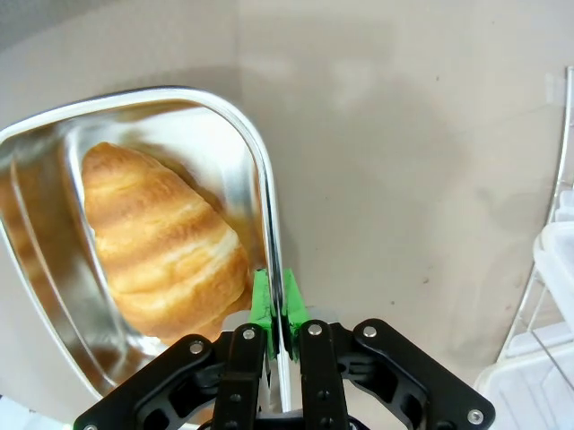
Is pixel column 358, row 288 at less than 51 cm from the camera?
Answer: Yes
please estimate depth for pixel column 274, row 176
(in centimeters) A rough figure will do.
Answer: ~18 cm
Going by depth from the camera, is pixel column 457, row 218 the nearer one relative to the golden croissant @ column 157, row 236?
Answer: No
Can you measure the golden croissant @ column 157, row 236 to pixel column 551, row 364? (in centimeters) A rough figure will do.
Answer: ~37 cm
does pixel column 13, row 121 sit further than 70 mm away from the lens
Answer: Yes
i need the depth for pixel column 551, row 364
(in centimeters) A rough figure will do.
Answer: ~23 cm
